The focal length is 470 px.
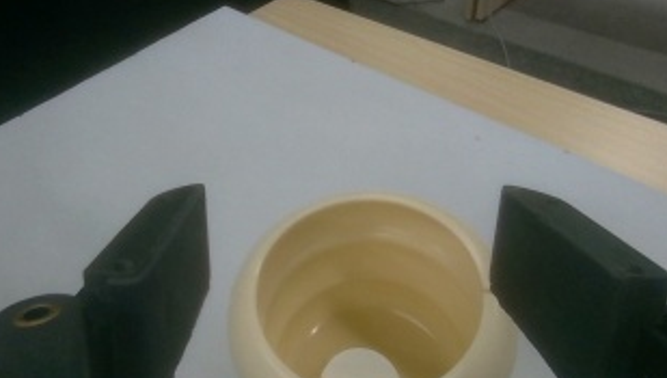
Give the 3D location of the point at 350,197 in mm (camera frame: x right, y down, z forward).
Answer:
(7, 4, 200)

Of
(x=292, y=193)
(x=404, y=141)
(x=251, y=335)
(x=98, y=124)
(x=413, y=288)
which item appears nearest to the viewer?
(x=251, y=335)

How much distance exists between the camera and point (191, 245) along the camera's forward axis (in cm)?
8.5

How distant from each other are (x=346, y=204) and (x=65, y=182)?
0.272 m

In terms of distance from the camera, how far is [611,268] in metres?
0.069

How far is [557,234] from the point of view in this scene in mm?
80

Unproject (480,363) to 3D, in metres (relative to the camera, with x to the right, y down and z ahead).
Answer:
(0.046, 0.054, 0.149)

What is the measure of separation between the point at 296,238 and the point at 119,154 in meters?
0.250

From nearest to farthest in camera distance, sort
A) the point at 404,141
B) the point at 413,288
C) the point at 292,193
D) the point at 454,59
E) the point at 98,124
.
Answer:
the point at 413,288 < the point at 292,193 < the point at 404,141 < the point at 98,124 < the point at 454,59

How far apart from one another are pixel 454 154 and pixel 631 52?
1654 millimetres

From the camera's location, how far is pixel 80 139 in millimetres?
397

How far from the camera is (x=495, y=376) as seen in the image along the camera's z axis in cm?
15.2

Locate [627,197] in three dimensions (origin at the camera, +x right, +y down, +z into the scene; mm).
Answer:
(192, 6, 317)

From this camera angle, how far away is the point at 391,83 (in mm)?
420

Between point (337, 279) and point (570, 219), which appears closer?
point (570, 219)

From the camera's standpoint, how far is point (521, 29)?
179.7 cm

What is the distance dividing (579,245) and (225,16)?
20.73 inches

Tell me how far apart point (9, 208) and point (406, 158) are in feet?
1.001

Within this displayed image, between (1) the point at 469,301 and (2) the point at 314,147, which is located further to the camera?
(2) the point at 314,147

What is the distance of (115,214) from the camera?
33.4 cm

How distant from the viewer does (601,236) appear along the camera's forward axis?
0.257 ft

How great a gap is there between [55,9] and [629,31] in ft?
6.092

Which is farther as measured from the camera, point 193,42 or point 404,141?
point 193,42
